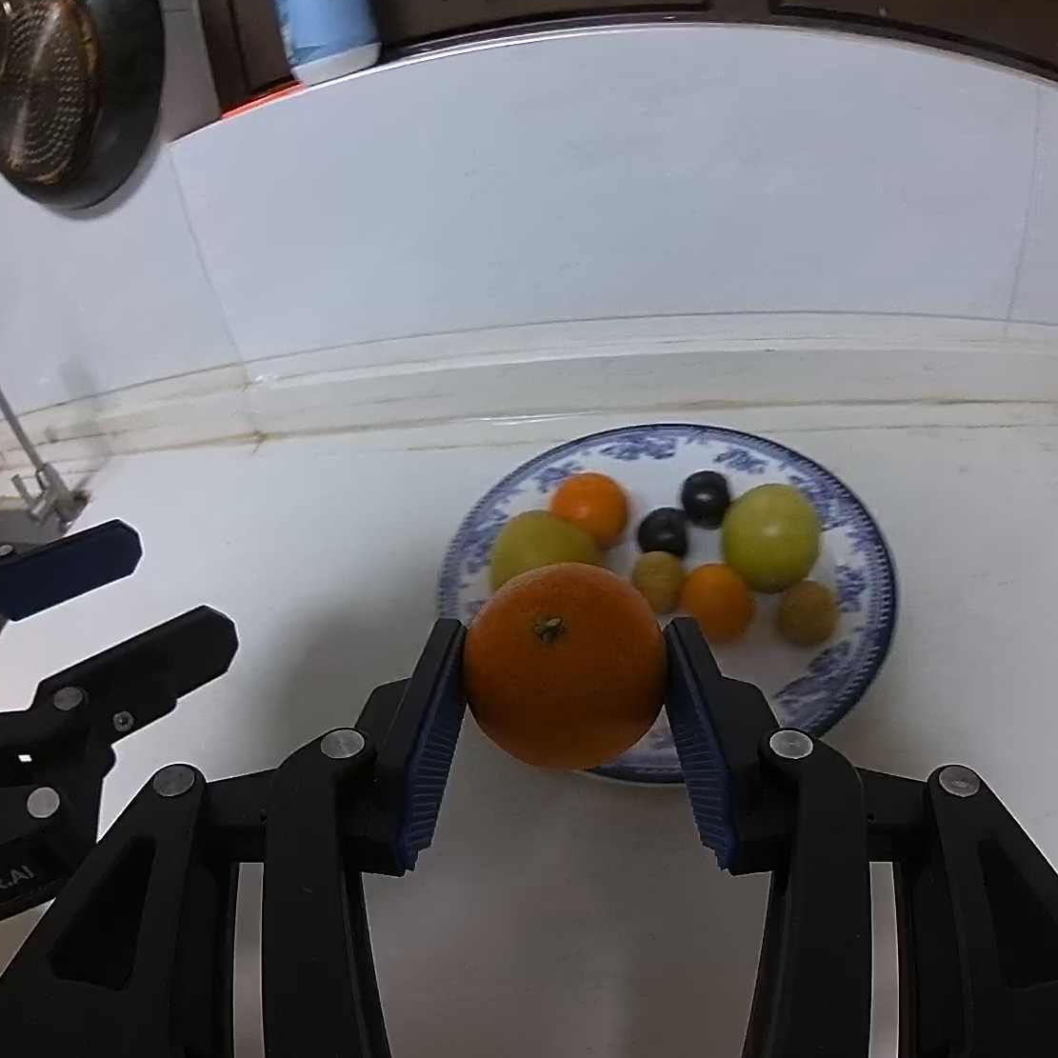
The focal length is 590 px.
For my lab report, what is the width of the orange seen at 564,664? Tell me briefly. 36 millimeters wide.
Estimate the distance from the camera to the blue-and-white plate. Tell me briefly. The depth is 210 millimeters.
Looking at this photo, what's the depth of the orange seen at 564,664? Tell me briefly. Looks like 93 millimeters.
